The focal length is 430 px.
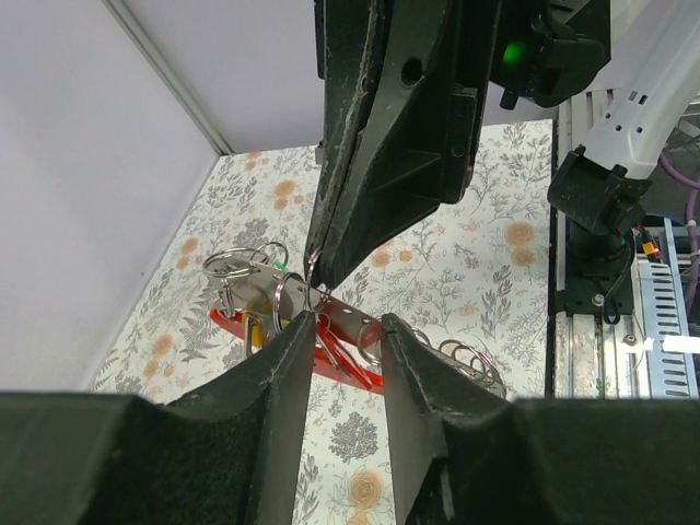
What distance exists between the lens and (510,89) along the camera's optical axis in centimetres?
25.9

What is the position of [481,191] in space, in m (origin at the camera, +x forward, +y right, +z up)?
(0.657, 0.200, 0.118)

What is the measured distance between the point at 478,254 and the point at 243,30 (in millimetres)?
578

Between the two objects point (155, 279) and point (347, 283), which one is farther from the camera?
point (155, 279)

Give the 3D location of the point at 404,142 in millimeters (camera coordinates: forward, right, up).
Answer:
(175, 21, 52)

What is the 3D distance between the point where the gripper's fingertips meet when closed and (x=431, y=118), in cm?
9.0

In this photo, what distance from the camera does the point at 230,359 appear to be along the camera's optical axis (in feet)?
2.115

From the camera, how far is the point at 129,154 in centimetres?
80.4

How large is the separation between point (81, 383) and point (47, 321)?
12.7cm

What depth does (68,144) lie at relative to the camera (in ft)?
2.298

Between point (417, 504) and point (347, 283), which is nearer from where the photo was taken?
point (417, 504)

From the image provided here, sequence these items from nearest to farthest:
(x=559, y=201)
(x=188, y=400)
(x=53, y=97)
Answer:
(x=188, y=400), (x=559, y=201), (x=53, y=97)

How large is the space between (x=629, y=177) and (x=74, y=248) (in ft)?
2.634

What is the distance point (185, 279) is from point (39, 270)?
0.728ft

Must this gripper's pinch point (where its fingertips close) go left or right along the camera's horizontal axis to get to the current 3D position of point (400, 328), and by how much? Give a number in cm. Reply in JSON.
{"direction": "right", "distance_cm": 1.8}

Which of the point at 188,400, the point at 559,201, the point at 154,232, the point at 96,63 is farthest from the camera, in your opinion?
the point at 154,232

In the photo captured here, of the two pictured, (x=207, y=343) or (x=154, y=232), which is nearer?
(x=207, y=343)

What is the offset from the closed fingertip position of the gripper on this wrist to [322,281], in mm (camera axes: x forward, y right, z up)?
(2, -7, 14)

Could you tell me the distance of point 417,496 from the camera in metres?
0.070

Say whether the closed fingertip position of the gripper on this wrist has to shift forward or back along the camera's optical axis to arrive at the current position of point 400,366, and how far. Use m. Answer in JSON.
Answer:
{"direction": "back", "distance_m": 0.053}

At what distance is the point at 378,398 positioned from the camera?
53.0 cm

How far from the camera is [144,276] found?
0.831 m

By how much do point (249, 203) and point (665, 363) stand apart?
0.709 meters

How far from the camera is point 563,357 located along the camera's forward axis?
1.582 ft

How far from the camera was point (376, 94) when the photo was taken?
5.93 inches

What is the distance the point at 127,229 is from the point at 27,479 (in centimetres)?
87.5

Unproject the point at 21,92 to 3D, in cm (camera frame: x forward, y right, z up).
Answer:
(63.6, -50.1, 26.6)
